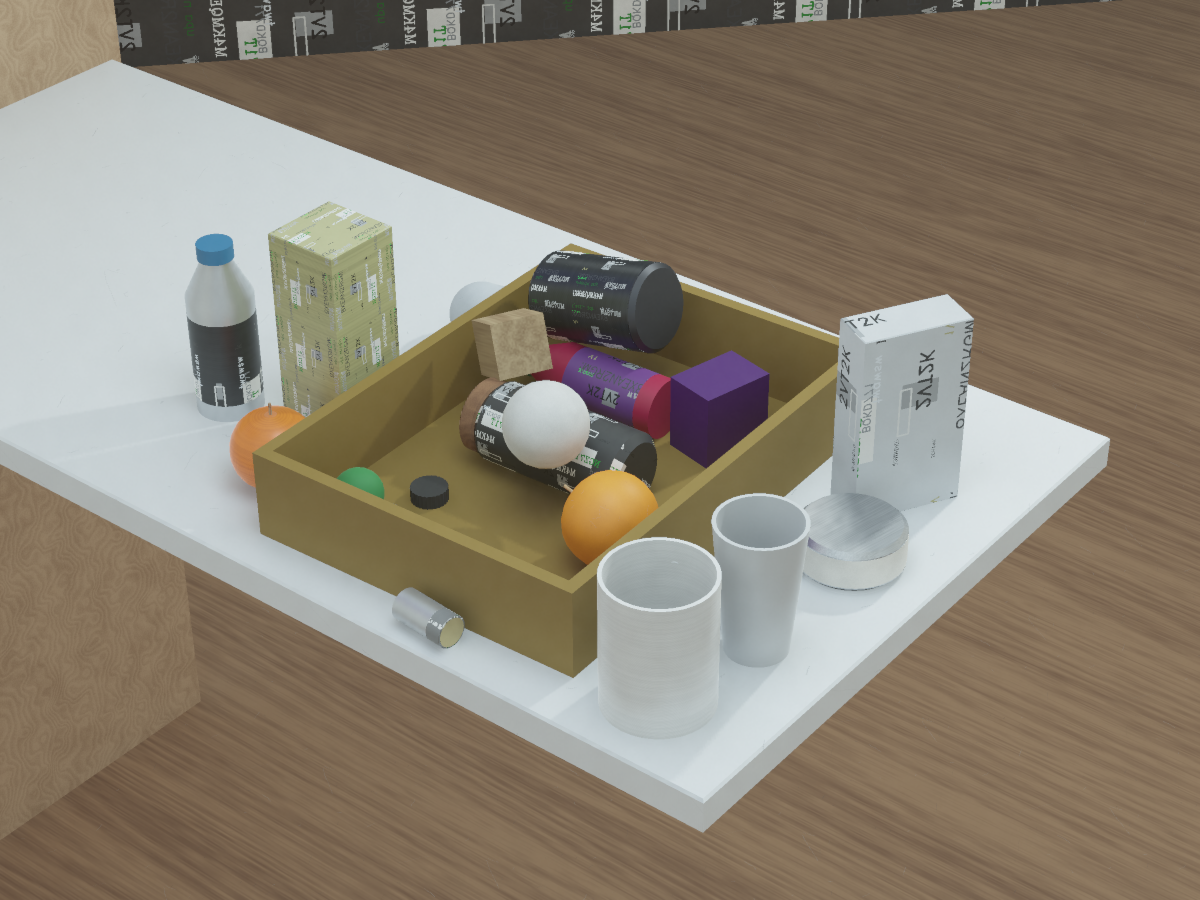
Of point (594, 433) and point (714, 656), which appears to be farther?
point (594, 433)

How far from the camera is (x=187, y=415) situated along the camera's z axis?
2014 millimetres

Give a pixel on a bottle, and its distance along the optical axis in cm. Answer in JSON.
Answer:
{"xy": [612, 387], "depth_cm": 196.3}

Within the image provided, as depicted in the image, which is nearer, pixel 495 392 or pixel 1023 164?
pixel 495 392

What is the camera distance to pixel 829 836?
2.88 m

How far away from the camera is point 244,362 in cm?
198.1

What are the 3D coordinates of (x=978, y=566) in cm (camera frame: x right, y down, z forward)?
(28.8, 8.9, 185.3)

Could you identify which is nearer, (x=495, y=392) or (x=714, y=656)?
(x=714, y=656)

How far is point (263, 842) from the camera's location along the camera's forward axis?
2.88 m

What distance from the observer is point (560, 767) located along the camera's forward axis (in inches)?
117.64

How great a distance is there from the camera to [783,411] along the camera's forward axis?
1.88 metres

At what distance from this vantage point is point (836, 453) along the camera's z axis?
74.05 inches

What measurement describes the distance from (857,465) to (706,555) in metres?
0.23

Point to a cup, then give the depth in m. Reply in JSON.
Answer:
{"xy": [759, 574], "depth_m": 1.679}

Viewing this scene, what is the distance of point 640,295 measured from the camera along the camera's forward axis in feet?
6.38

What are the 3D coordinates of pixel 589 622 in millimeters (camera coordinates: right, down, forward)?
(-7, 122, 1718)

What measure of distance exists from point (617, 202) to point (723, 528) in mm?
2541

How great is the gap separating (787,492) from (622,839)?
41.90 inches

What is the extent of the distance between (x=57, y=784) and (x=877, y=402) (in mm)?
1470
